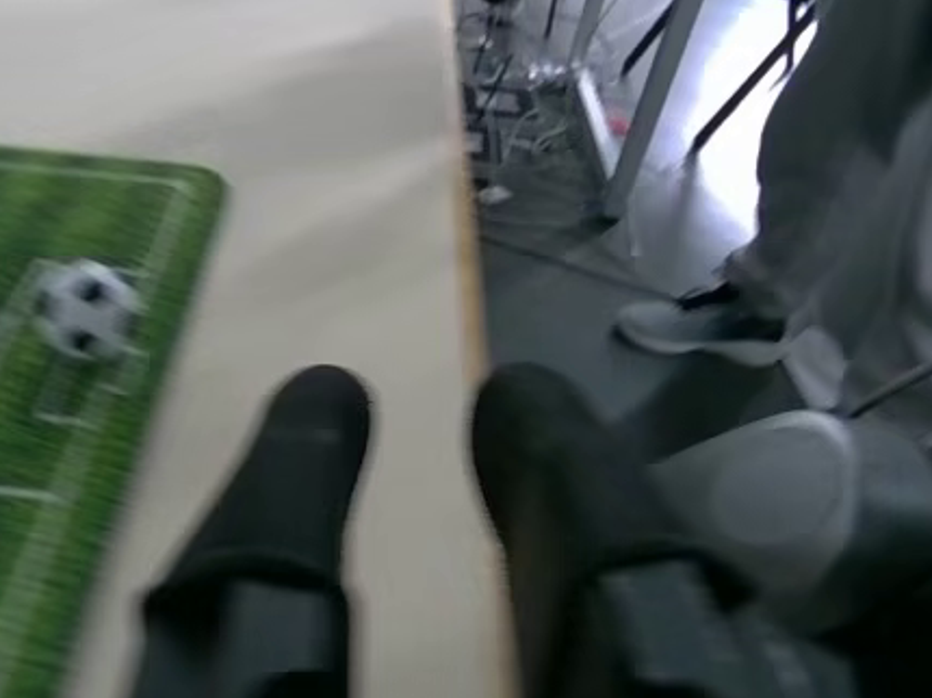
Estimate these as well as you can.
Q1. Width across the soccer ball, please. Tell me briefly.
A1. Roughly 2.5 centimetres.

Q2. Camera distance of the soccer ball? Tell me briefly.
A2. 21.1 centimetres.

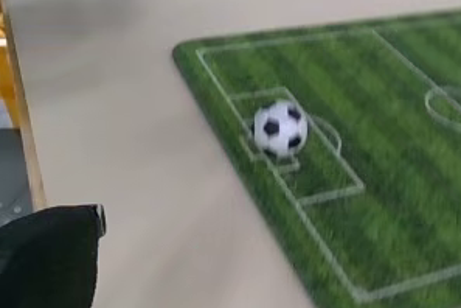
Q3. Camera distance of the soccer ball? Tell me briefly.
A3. 23.9 centimetres.

